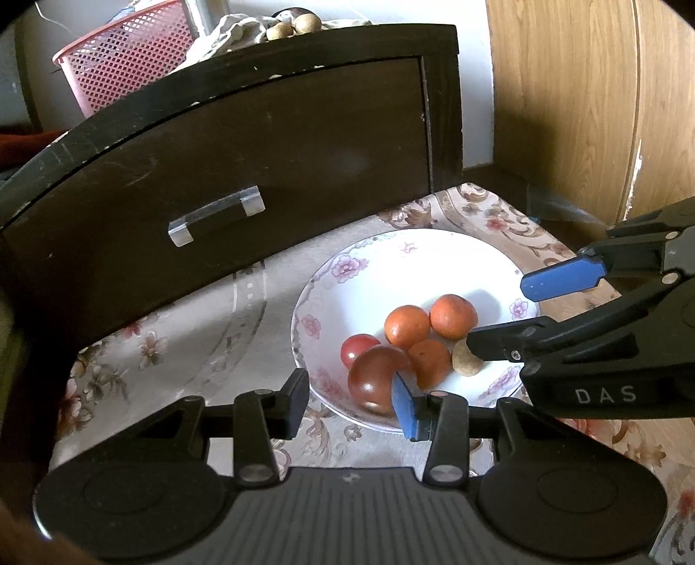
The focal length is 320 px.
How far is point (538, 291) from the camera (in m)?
0.167
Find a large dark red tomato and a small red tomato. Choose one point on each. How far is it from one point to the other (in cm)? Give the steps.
Large dark red tomato: pixel (370, 375), depth ≈ 18.0 cm
Small red tomato: pixel (358, 340), depth ≈ 22.1 cm
Gap in the image plane ≈ 1.6 cm
Depth gap = 22.1 - 18.0 = 4.1 cm
Total distance = √(gap in the image plane² + depth gap²) = √(1.6² + 4.1²) = 4.4 cm
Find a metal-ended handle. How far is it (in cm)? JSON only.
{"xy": [239, 204], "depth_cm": 26.3}
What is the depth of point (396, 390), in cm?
13.5
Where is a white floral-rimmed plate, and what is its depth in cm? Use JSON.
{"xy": [387, 271], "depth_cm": 28.6}
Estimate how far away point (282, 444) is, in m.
0.211
